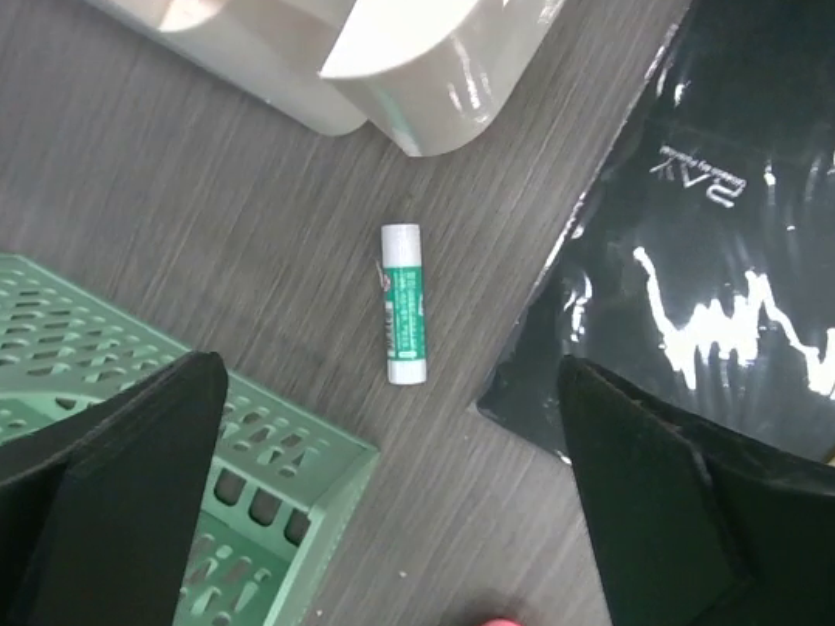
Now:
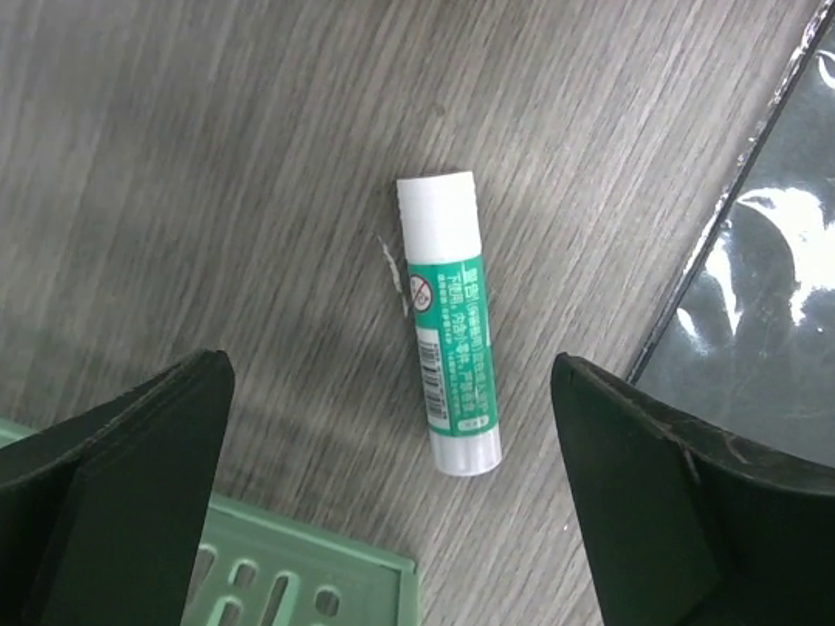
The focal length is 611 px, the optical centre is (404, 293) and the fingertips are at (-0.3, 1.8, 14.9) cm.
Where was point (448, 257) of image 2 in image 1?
[401, 265]
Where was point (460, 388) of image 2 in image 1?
[401, 333]
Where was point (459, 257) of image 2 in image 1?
[406, 265]
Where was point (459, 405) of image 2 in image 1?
[400, 343]
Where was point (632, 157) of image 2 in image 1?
[507, 224]
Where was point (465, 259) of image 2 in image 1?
[410, 266]
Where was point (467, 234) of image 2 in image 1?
[413, 254]
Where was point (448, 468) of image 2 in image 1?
[393, 379]
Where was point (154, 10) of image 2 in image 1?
[280, 142]
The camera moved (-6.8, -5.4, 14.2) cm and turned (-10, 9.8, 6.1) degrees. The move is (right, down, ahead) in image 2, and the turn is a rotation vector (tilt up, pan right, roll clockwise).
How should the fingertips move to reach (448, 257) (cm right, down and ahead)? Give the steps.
In image 1: (401, 265)
Lens distortion: small
With the camera's turn undone = (401, 265) rotated by (10, -9.8, -6.1) degrees = (285, 161)
Shift in x = 285 - 448 = -163 px
Pixels from centre = 285 - 404 = -119 px
Depth = (focal length × move right - pixels from centre × move ahead) / shift = (611 × (-6.8) - (-119) × 14.2) / (-163) = (-4154.8 - (-1689.8)) / (-163) = -2465 / (-163) = 15.1 cm
Right of the camera = (x - centre x) × depth / focal length = (448 - 404) × 15.1 / 611 = 1.1 cm
Down from the camera = (y - centre y) × depth / focal length = (257 - 293) × 15.1 / 611 = -0.9 cm
From the fingertips = (right, down, depth) - fingertips = (1.1, -0.9, 15.1) - (-0.3, 1.8, 14.9) = (1.4, -2.7, 0.2) cm
If I closed now, would that point be between the fingertips? no
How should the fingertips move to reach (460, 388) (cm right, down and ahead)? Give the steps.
In image 1: (401, 333)
Lens distortion: small
With the camera's turn undone = (401, 333) rotated by (10, -9.8, -6.1) degrees = (294, 232)
Shift in x = 294 - 460 = -166 px
Pixels from centre = 294 - 404 = -110 px
Depth = (focal length × move right - pixels from centre × move ahead) / shift = (611 × (-6.8) - (-110) × 14.2) / (-166) = (-4154.8 - (-1562)) / (-166) = -2592.8 / (-166) = 15.6 cm
Right of the camera = (x - centre x) × depth / focal length = (460 - 404) × 15.6 / 611 = 1.4 cm
Down from the camera = (y - centre y) × depth / focal length = (388 - 293) × 15.6 / 611 = 2.4 cm
From the fingertips = (right, down, depth) - fingertips = (1.4, 2.4, 15.6) - (-0.3, 1.8, 14.9) = (1.7, 0.6, 0.7) cm
If I closed now, would that point be between the fingertips? yes
